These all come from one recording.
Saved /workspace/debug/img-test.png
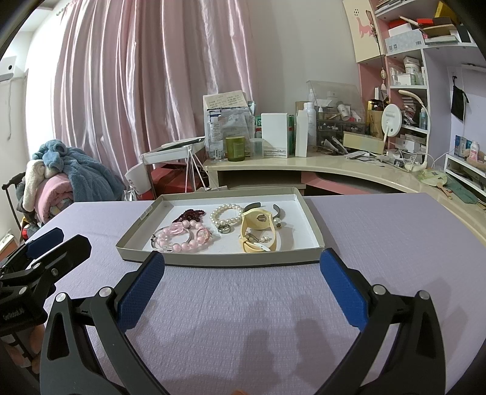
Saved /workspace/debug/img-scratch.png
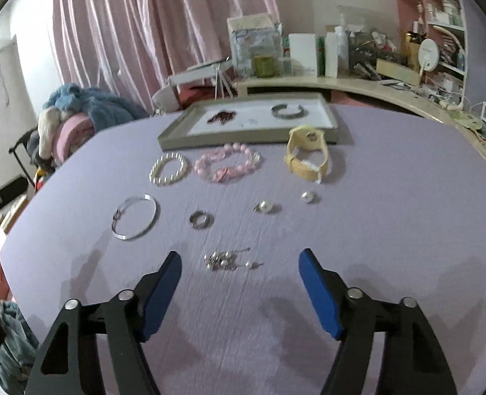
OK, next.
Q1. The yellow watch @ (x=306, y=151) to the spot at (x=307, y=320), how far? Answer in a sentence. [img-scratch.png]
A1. It's about 21.9 cm.

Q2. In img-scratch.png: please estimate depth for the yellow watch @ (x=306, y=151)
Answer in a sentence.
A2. That's 27.3 cm.

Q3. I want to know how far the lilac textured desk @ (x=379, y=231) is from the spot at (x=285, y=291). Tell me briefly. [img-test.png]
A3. approx 20.2 cm

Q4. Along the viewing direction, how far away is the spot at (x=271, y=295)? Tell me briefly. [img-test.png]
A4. About 18.4 cm from the camera.

